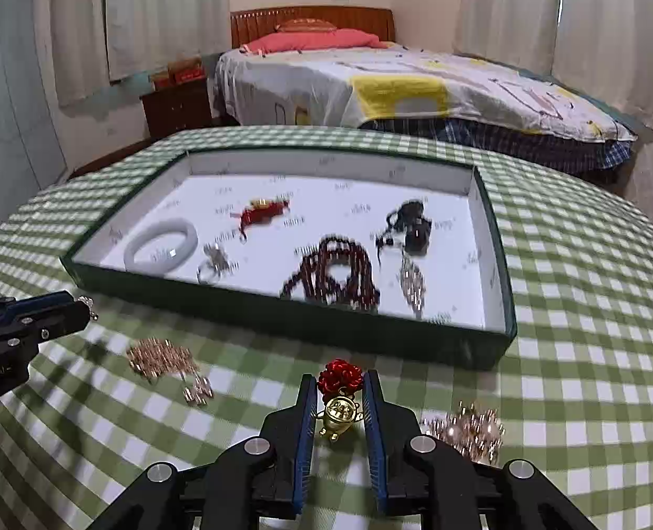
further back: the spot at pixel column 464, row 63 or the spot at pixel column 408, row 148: the spot at pixel column 464, row 63
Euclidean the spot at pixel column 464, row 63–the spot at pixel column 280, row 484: 173.0 cm
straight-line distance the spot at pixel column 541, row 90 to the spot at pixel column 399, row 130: 88.1 cm
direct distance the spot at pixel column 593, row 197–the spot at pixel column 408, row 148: 30.1 cm
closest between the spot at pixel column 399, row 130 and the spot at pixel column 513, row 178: the spot at pixel column 513, row 178
